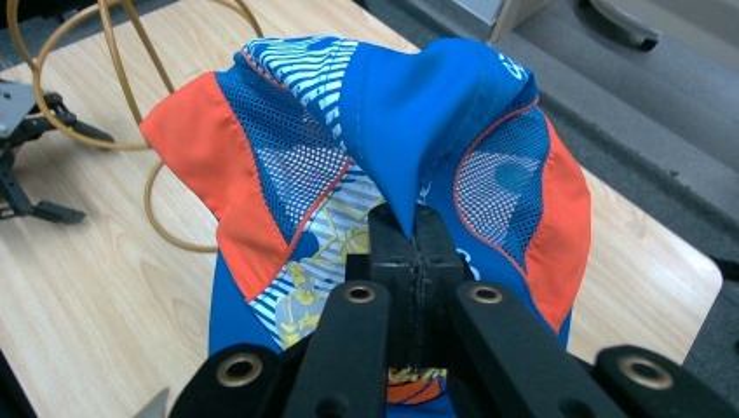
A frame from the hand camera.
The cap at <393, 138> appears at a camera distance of 10.2 cm.
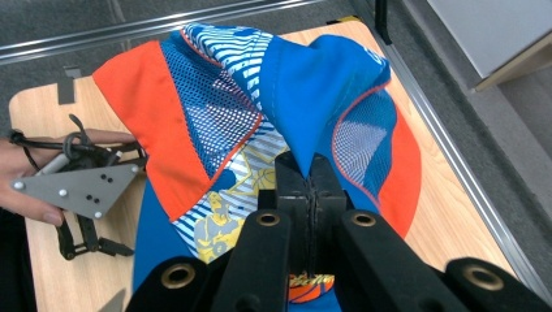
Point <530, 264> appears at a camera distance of 106.7 cm.
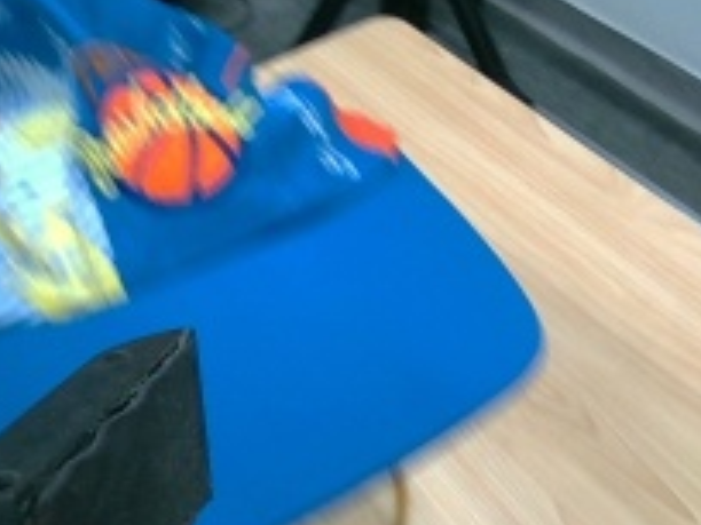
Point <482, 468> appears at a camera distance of 40.3 cm.
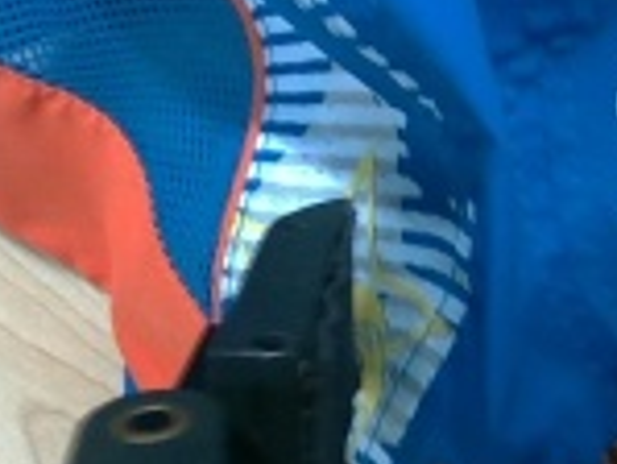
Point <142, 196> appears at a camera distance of 14.9 cm.
